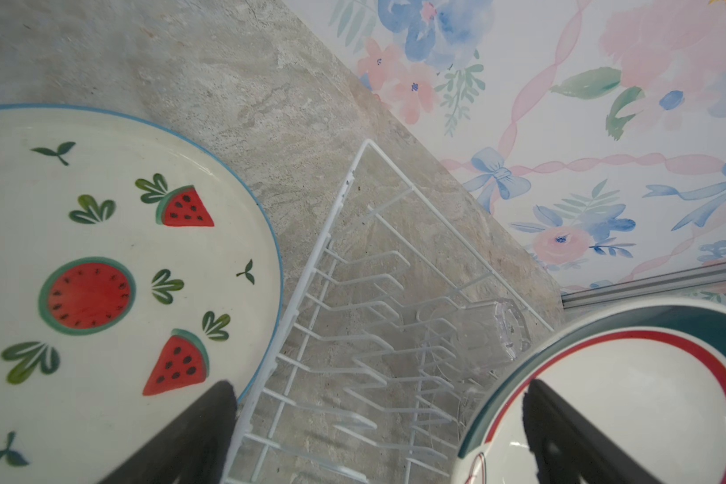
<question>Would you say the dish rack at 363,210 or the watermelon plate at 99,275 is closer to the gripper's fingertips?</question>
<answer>The watermelon plate</answer>
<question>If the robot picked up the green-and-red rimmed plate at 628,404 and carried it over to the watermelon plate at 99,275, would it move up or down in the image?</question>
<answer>Up</answer>
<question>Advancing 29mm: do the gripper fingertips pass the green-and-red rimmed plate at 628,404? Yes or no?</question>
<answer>No</answer>
